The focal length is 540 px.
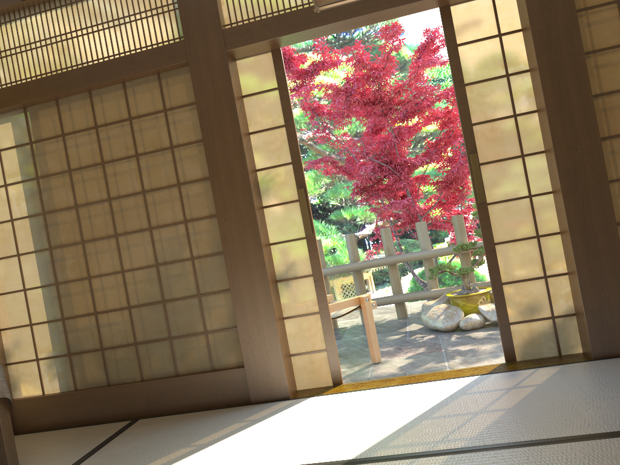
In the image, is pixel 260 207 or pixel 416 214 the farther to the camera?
pixel 416 214

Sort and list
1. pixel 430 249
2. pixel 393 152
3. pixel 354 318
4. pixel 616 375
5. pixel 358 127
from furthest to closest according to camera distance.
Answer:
pixel 358 127, pixel 354 318, pixel 393 152, pixel 430 249, pixel 616 375

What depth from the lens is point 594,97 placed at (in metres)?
3.09

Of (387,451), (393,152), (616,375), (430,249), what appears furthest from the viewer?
(393,152)

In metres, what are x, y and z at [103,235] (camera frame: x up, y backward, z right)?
(-0.02, -3.67, -1.41)

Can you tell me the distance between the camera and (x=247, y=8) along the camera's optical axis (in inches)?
136

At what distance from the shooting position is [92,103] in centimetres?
365

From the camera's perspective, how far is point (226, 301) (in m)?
3.52

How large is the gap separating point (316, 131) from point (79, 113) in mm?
3761

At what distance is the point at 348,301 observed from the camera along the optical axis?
4217 mm

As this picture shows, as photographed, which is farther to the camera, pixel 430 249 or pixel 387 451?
pixel 430 249

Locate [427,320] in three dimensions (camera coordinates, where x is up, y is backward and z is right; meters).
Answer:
(-0.83, -5.06, 1.11)

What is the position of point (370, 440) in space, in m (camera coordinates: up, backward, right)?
(-0.96, -2.47, 0.28)

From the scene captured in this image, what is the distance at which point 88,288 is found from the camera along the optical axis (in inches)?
146

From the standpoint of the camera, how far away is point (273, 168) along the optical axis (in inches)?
140

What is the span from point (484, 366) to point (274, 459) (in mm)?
1527

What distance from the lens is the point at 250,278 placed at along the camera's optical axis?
339 centimetres

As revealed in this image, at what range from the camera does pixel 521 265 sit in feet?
10.8

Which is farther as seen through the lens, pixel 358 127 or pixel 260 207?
pixel 358 127

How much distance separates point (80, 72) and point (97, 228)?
1041mm

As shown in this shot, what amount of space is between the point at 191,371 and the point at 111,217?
3.86 ft

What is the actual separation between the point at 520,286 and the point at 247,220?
5.70ft

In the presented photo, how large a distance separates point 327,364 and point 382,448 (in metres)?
1.18
